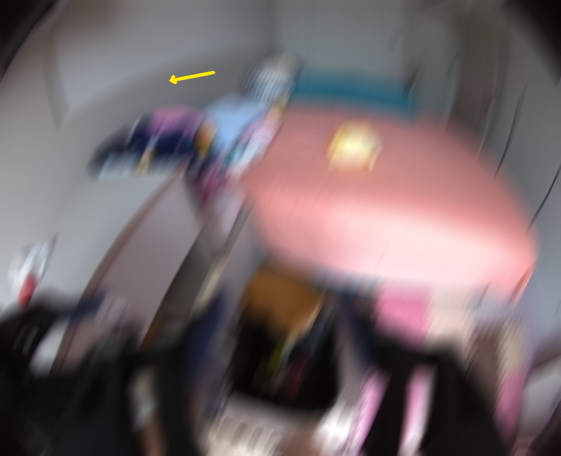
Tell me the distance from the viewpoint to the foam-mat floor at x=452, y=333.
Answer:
0.734 m
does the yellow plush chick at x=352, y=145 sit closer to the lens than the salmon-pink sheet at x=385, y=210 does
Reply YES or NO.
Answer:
NO
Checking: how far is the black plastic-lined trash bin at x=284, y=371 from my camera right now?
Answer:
0.719 m
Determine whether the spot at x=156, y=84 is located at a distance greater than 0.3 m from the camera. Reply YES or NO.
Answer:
YES
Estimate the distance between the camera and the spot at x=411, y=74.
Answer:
2.342 m
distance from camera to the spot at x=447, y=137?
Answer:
1.124 m
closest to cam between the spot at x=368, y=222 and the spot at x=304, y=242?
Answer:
the spot at x=368, y=222
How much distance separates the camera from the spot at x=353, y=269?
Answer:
0.873 m
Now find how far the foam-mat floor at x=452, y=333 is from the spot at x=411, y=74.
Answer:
3.831 m
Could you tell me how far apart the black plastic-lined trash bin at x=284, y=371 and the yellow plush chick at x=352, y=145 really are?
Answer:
0.942 m
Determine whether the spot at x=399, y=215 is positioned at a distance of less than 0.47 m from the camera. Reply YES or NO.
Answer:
NO
